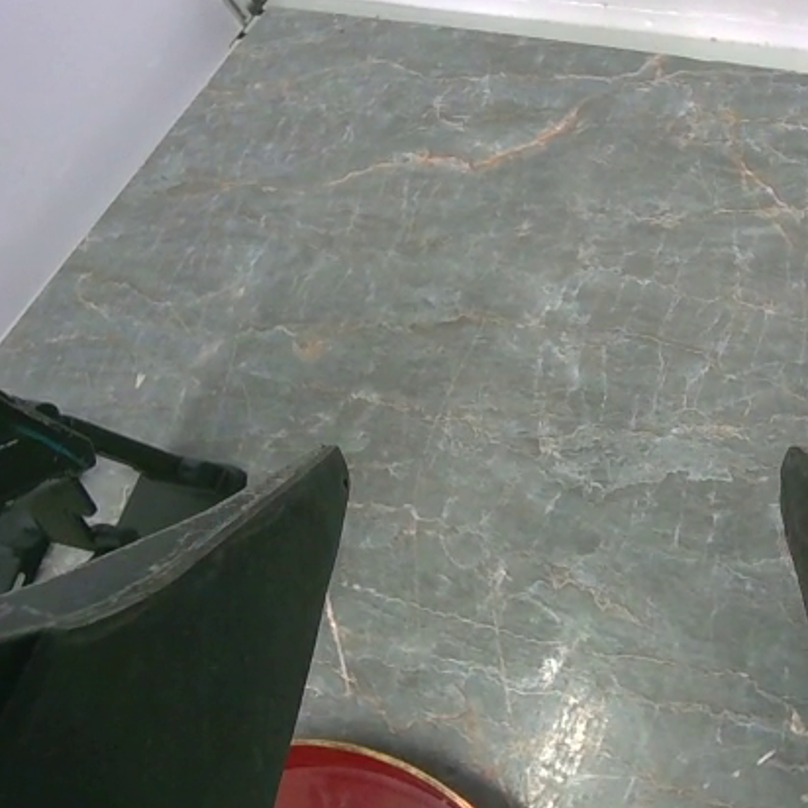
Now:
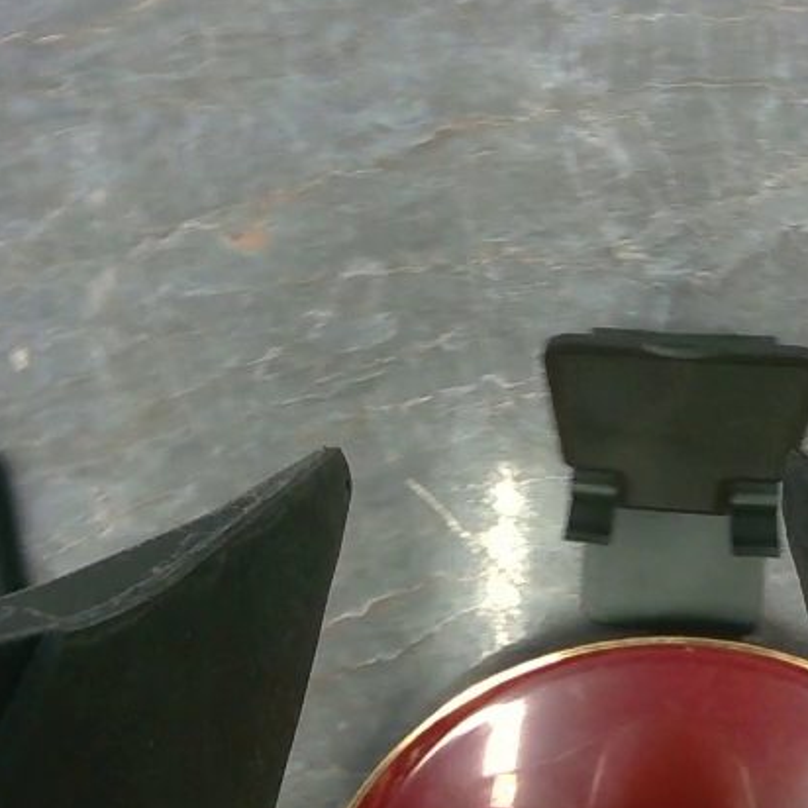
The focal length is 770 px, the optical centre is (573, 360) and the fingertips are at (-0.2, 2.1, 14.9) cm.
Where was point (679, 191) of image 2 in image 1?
[606, 414]
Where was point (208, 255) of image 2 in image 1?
[279, 352]
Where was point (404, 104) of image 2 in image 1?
[449, 292]
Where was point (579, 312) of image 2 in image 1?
[493, 481]
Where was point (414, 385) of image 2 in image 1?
[357, 492]
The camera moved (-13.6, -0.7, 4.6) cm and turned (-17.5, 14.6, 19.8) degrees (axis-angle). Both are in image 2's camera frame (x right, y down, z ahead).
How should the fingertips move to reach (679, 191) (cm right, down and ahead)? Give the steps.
Same point in image 1: (606, 414)
Lens distortion: small
With the camera's turn undone = (606, 414) rotated by (17.5, -14.6, -19.8) degrees = (383, 198)
Shift in x = 383 − 679 = -296 px
Pixels from centre = 383 − 573 = -190 px
Depth = (focal length × move right − pixels from centre × move ahead) / shift = (770 × (-13.6) − (-190) × 4.6) / (-296) = (-10472 − (-874)) / (-296) = -9598 / (-296) = 32.4 cm
Right of the camera = (x − centre x) × depth / focal length = (679 − 573) × 32.4 / 770 = 4.5 cm
Down from the camera = (y − centre y) × depth / focal length = (191 − 360) × 32.4 / 770 = -7.1 cm
Offset = (right, down, depth) − fingertips = (4.5, -7.1, 32.4) − (-0.2, 2.1, 14.9) = (4.7, -9.2, 17.5) cm
Would the fingertips close on that exact spot? no
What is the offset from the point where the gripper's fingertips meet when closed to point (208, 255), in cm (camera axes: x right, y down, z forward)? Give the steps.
Same point in image 1: (279, 352)
Lens distortion: small
With the camera's turn undone = (279, 352) rotated by (17.5, -14.6, -19.8) degrees = (-14, 253)
Shift in x = -14 − 208 = -222 px
Pixels from centre = -14 − 573 = -587 px
Depth = (focal length × move right − pixels from centre × move ahead) / shift = (770 × (-13.6) − (-587) × 4.6) / (-222) = (-10472 − (-2700.2)) / (-222) = -7771.8 / (-222) = 35.0 cm
Right of the camera = (x − centre x) × depth / focal length = (208 − 573) × 35.0 / 770 = -16.6 cm
Down from the camera = (y − centre y) × depth / focal length = (255 − 360) × 35.0 / 770 = -4.8 cm
Offset = (right, down, depth) − fingertips = (-16.6, -4.8, 35.0) − (-0.2, 2.1, 14.9) = (-16.4, -6.9, 20.1) cm
Would the fingertips close on that exact spot? no
